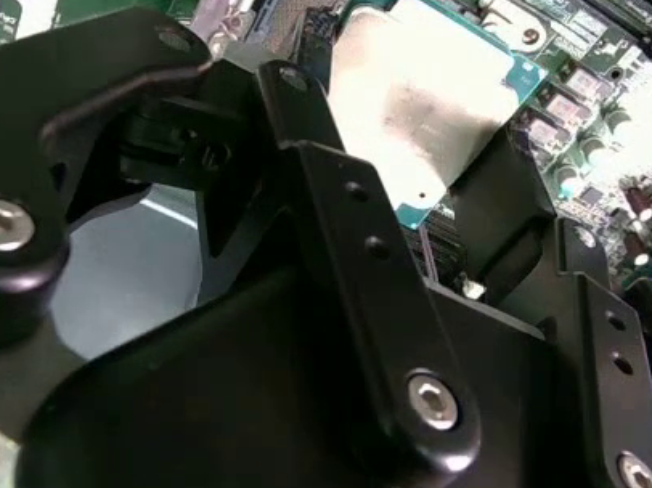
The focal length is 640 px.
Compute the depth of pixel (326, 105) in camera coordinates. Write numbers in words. Twelve centimetres
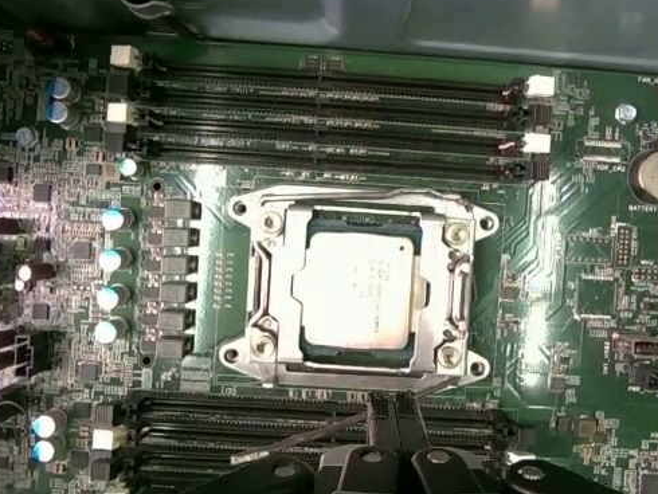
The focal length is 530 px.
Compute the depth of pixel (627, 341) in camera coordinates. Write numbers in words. Nineteen centimetres
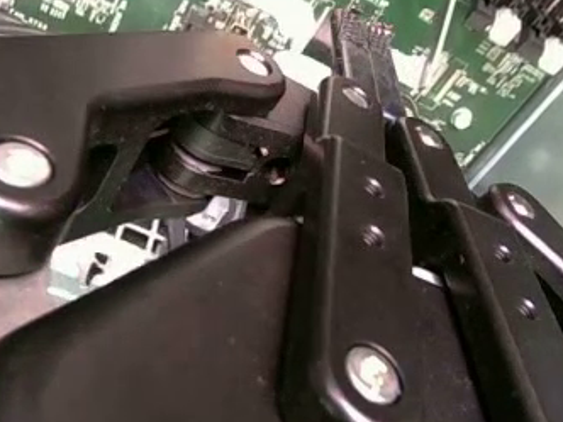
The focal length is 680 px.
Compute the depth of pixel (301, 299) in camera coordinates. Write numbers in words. Eight centimetres
